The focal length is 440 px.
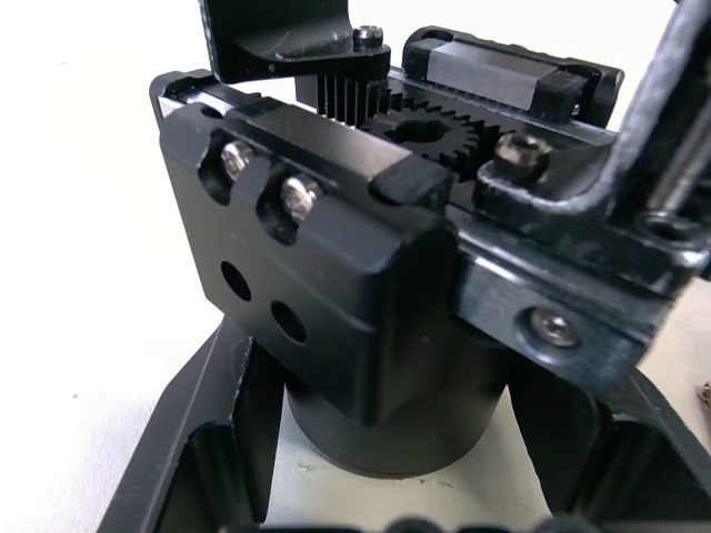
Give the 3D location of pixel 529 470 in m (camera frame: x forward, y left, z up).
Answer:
(0.087, -0.035, -0.042)

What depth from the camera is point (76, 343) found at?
3.94 inches

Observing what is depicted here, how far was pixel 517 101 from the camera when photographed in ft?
0.215

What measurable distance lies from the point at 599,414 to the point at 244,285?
0.052 meters

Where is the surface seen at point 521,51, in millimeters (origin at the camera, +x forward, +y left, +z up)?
(70, -27, 34)

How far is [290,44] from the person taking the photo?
0.066 m

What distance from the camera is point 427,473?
85mm

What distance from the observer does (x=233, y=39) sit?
0.062 m

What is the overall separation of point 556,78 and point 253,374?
0.206 ft

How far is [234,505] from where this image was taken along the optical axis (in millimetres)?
64

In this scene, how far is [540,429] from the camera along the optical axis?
7.3 cm

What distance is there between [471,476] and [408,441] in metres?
0.023

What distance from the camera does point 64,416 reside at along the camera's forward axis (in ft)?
0.289

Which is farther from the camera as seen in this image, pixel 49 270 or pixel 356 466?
pixel 49 270

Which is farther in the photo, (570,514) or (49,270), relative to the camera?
(49,270)

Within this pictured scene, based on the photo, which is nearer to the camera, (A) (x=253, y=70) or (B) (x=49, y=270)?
(A) (x=253, y=70)

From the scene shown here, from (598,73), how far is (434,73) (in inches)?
1.01

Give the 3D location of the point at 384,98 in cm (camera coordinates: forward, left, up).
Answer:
(7.0, -0.5, 2.6)

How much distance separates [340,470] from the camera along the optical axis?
85 millimetres

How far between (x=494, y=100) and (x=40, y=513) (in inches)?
4.08
